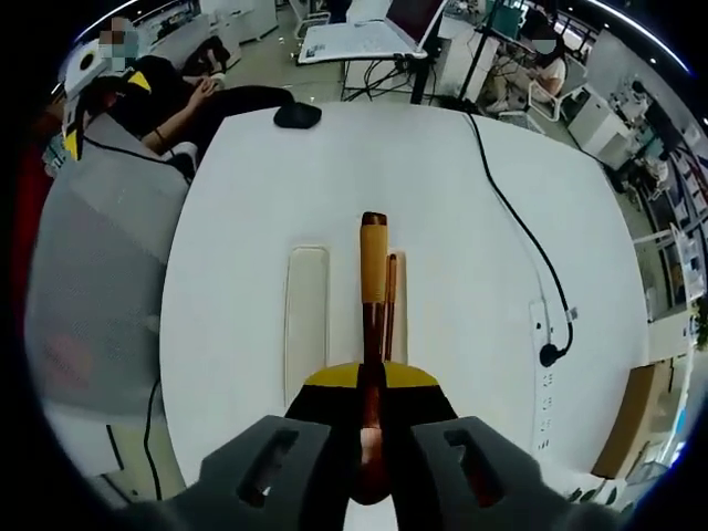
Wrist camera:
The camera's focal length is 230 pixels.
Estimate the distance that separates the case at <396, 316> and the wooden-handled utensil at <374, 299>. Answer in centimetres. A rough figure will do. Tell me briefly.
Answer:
Roughly 16 cm in a straight line.
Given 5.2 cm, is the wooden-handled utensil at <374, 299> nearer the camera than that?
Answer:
No.
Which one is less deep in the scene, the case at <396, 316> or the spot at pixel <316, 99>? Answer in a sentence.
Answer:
The closer one is the case at <396, 316>.
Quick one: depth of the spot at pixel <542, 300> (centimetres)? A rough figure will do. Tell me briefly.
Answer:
Roughly 29 cm.
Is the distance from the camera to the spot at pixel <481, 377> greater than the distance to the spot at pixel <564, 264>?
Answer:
No.
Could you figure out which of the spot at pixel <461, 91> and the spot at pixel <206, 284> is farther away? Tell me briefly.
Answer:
The spot at pixel <461, 91>.
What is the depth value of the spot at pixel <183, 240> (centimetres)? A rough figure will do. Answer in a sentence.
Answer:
It's 29 cm away.
